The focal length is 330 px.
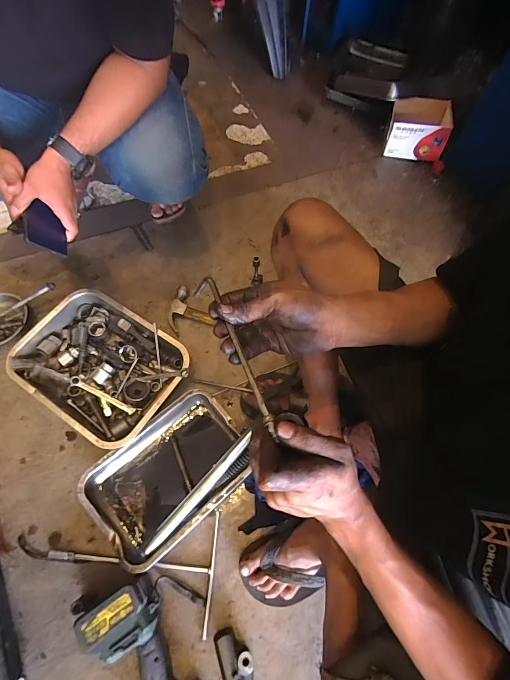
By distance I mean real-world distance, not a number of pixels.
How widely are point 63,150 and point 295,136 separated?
0.938 meters

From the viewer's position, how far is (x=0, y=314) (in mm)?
842

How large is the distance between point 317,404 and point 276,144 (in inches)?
41.10

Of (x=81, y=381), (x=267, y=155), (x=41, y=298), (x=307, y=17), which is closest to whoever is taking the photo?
(x=81, y=381)

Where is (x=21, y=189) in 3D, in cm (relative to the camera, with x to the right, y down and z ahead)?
(-40.1, -25.8, 56.7)

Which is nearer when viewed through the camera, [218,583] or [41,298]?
[218,583]

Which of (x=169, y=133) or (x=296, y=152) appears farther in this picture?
(x=296, y=152)

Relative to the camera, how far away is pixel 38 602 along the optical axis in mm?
608

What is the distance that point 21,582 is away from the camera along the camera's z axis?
62.1cm

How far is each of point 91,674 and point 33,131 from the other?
1.098m

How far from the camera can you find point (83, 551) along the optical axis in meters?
0.639

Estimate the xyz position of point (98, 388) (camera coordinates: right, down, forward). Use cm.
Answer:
(-35.6, 11.0, 75.0)

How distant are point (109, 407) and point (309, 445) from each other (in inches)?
23.55

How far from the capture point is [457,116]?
108.5 cm

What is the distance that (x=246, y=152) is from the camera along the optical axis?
1.175 metres

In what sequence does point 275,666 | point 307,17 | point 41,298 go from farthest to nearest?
point 307,17, point 41,298, point 275,666

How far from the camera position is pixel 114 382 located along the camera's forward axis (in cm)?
76.9

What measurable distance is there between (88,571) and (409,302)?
73.6 cm

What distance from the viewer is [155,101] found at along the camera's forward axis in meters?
0.654

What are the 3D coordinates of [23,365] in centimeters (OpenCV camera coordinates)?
(-52.8, 5.8, 75.3)

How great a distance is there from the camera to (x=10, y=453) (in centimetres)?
71.9

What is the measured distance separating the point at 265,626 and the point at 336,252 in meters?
0.668
